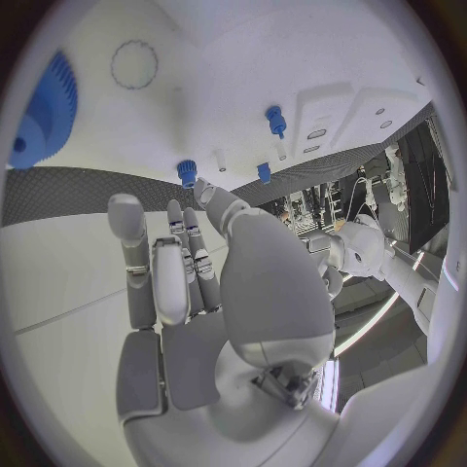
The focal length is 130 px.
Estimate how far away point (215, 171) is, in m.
0.185
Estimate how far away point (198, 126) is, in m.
0.094
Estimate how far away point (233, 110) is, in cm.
8.6
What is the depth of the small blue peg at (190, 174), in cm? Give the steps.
True size ≈ 2.1 cm
Edge pixels: (178, 174), (197, 174)
Size in the image = 197 - 178 = 19 px
Depth = focal length * true size / size in the image = 130 * 2.1 / 19 = 14.4 cm
